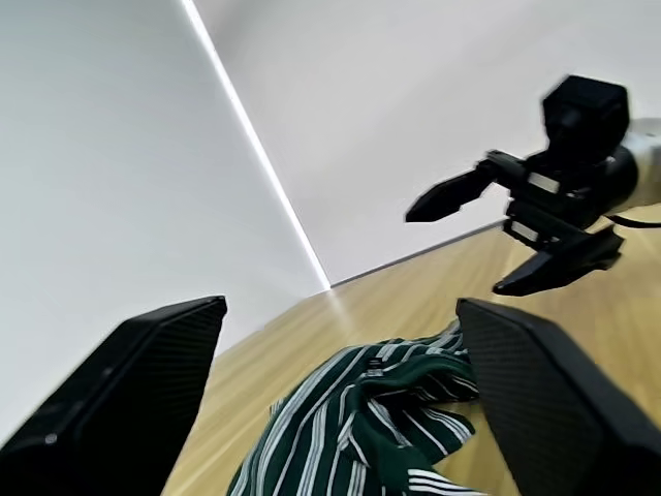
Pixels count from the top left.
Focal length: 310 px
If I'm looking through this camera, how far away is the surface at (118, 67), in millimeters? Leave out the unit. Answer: 798
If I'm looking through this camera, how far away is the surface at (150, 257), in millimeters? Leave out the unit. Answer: 730
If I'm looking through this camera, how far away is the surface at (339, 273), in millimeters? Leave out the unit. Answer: 1079
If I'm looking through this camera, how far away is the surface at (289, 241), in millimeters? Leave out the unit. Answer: 1044
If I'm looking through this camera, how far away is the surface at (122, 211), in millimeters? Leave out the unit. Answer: 712
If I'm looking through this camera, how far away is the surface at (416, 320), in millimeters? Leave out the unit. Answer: 452
